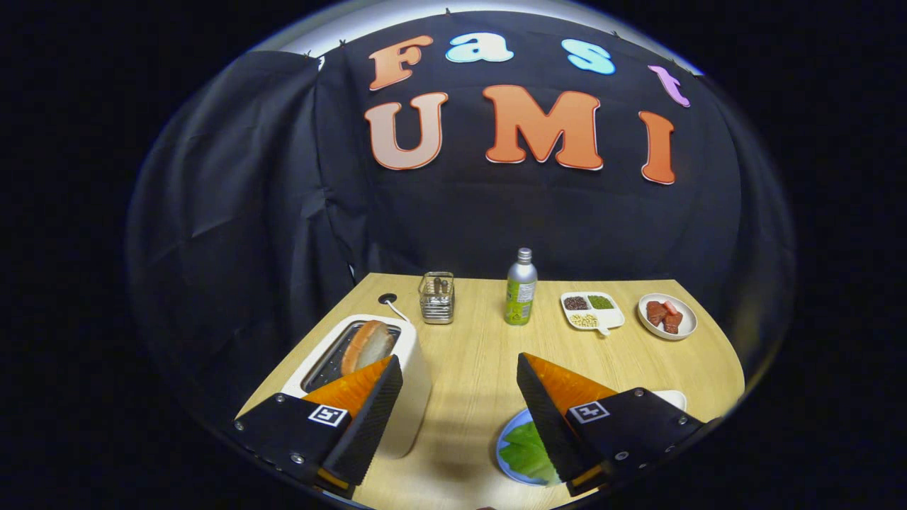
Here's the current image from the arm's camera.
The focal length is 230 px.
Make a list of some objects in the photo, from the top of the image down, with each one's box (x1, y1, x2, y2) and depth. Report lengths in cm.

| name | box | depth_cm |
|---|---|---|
| orange letter | [483, 85, 603, 170] | 47.6 |
| orange letter | [365, 93, 448, 170] | 68.5 |
| green silver bottle | [505, 248, 538, 325] | 45.0 |
| metal wire basket | [419, 271, 455, 324] | 51.6 |
| white divided dish | [560, 291, 625, 336] | 46.4 |
| white divided dish | [281, 314, 432, 458] | 21.4 |
| bread slice | [341, 320, 395, 376] | 20.6 |

